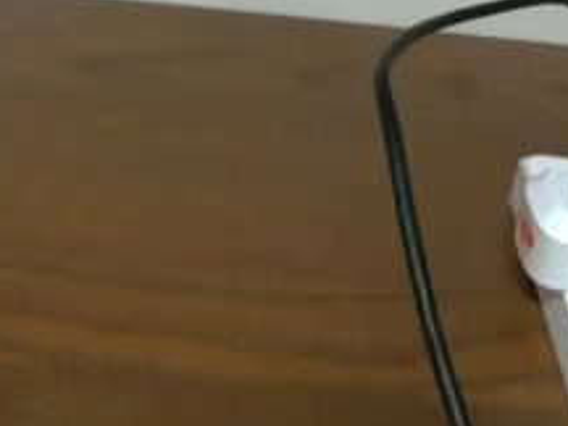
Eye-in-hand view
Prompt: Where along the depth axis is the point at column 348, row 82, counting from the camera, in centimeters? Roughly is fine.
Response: Around 53cm.

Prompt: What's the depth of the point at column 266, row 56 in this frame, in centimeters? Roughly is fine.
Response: Around 55cm.

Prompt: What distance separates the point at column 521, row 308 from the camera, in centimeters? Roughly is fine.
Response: 37cm.

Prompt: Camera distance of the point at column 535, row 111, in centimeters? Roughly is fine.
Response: About 51cm from the camera.

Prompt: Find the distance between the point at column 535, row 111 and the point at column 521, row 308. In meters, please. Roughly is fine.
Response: Around 0.18m.

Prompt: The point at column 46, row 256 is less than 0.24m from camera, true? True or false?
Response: false

